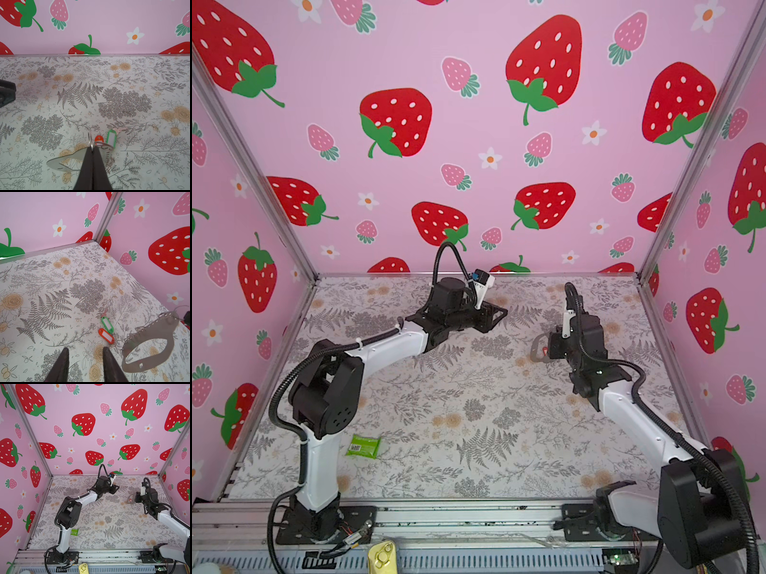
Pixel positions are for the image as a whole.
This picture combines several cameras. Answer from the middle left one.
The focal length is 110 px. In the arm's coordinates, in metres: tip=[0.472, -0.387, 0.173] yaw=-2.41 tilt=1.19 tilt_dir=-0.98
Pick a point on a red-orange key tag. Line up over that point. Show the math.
Red-orange key tag: at (106, 337)
Where the gripper would land: (58, 373)
Offset right in the picture ≈ 0.116 m
Offset up in the picture ≈ 0.074 m
Picture right, in the arm's axes = (cos(yaw), sin(yaw)) = (cos(-2.41), sin(-2.41)) = (-0.744, -0.668)
Picture up, in the arm's axes = (-sin(yaw), cos(yaw)) = (0.668, -0.744)
Move = offset right × picture right + offset up × picture up = 0.116 × (-0.744, -0.668) + 0.074 × (0.668, -0.744) = (-0.037, -0.133) m
Target = tip + move = (0.472, -0.387) + (-0.037, -0.133) = (0.435, -0.520) m
Distance to move = √((-0.037)² + (-0.133)²) = 0.138 m
Lined up to begin with (within 0.02 m)? 0.138 ≥ 0.02, so no
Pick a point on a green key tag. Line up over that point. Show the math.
Green key tag: at (107, 324)
Where the gripper would land: (58, 373)
Offset right in the picture ≈ 0.121 m
Offset up in the picture ≈ 0.108 m
Picture right, in the arm's axes = (cos(yaw), sin(yaw)) = (cos(-2.41), sin(-2.41)) = (-0.744, -0.668)
Picture up, in the arm's axes = (-sin(yaw), cos(yaw)) = (0.668, -0.744)
Move = offset right × picture right + offset up × picture up = 0.121 × (-0.744, -0.668) + 0.108 × (0.668, -0.744) = (-0.018, -0.161) m
Target = tip + move = (0.472, -0.387) + (-0.018, -0.161) = (0.454, -0.548) m
Distance to move = √((-0.018)² + (-0.161)²) = 0.162 m
Lined up to begin with (within 0.02 m)? 0.162 ≥ 0.02, so no
